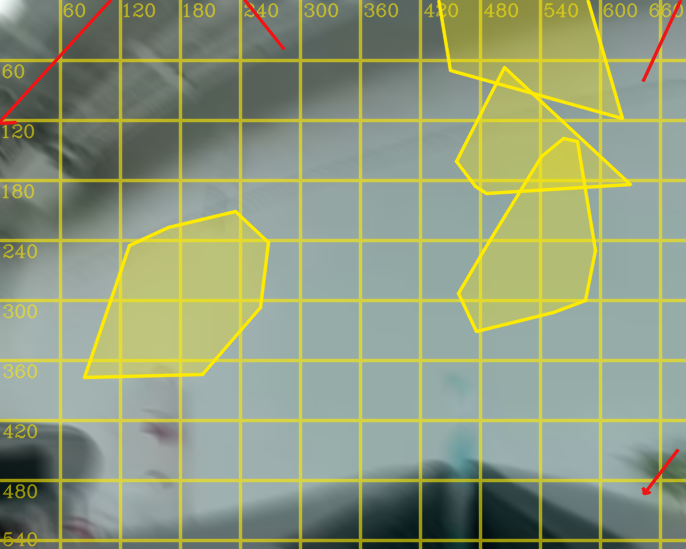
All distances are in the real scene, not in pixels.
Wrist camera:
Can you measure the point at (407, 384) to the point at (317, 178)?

3.1 feet

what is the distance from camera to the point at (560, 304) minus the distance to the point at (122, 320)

-4.8 feet

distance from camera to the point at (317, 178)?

5.6 feet

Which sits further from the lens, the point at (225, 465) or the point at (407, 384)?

the point at (225, 465)

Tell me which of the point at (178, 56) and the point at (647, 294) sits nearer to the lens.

the point at (647, 294)

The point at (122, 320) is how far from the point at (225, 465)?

4.3 feet

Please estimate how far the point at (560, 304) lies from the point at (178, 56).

7.1 feet

